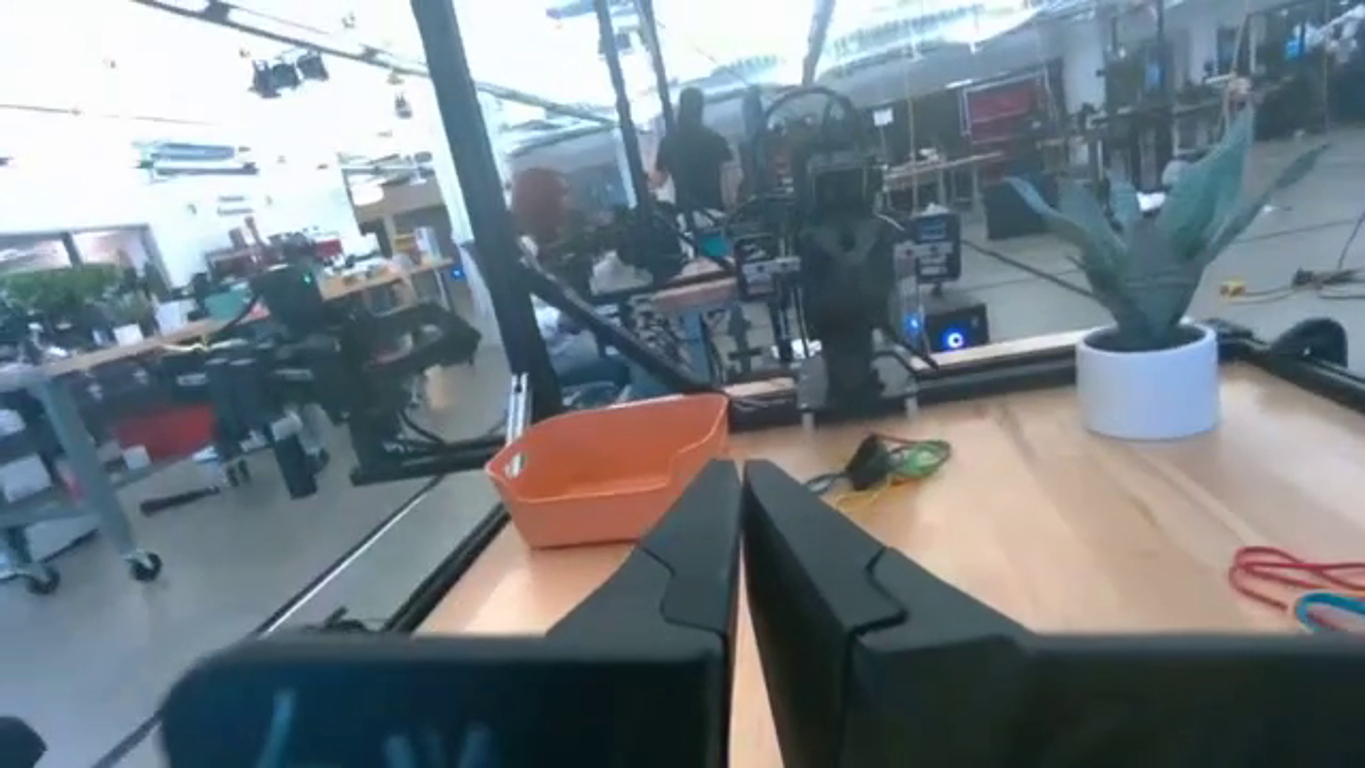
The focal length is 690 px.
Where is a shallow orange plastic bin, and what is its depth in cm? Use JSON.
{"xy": [613, 459], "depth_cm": 69.6}
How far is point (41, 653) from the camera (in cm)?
262.8
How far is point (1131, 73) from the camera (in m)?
4.10
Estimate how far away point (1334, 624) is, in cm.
33.2
